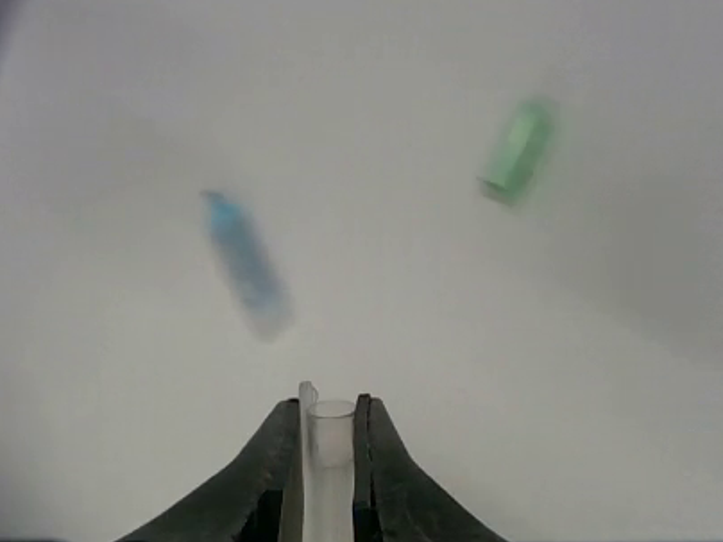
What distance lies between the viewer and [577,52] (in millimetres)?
341

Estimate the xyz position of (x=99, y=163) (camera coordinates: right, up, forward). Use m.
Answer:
(-0.194, 0.079, 0.528)

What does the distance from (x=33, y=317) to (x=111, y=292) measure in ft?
0.297

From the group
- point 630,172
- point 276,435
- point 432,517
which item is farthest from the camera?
point 630,172

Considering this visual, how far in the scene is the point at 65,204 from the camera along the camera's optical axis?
1.776ft

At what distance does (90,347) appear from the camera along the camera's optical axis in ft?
1.608

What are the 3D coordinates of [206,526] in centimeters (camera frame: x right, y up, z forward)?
(-1.8, -3.0, 8.0)

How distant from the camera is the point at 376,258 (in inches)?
14.88

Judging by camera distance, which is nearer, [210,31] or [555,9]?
[555,9]

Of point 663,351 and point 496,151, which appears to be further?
point 496,151

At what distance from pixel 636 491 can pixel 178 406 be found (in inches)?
10.71

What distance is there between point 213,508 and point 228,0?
1.505ft

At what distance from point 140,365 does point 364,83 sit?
228 millimetres

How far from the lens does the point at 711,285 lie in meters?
0.286

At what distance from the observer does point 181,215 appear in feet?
1.533

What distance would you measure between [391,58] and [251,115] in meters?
0.101

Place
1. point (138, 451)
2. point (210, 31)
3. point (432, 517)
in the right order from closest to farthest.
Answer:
point (432, 517) < point (138, 451) < point (210, 31)

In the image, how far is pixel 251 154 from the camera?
0.445 metres

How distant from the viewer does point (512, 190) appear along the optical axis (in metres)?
0.341

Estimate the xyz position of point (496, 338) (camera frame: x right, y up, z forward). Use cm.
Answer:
(6.3, -3.2, 33.1)

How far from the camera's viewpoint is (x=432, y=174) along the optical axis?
370 millimetres

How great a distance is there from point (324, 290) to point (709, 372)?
0.197 meters
